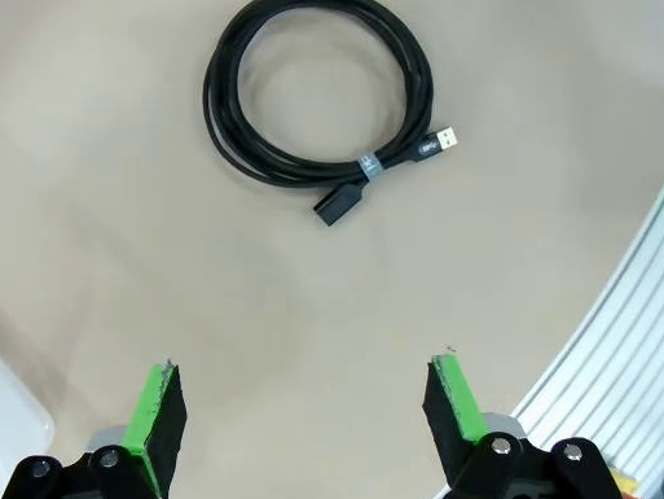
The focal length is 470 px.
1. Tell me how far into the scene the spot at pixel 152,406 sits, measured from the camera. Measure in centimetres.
11.2
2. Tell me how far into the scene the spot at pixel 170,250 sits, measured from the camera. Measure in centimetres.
32.0
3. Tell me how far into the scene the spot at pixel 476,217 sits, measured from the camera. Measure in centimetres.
32.8
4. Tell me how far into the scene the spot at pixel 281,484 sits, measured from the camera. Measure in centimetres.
33.6
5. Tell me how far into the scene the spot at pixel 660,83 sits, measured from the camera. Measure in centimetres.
32.6
